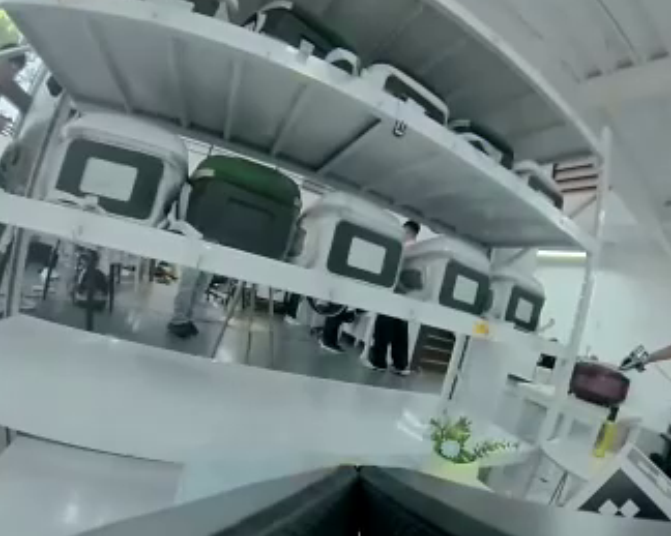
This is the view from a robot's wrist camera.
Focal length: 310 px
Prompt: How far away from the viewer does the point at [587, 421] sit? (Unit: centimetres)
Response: about 118.9 cm

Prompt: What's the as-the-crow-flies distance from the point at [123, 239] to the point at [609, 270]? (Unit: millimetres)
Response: about 5576 mm

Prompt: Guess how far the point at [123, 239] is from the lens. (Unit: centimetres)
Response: about 48.7 cm

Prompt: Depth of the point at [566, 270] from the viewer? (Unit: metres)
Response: about 4.407 m

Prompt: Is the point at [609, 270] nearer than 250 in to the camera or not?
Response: yes

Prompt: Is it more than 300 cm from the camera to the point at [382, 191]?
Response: no

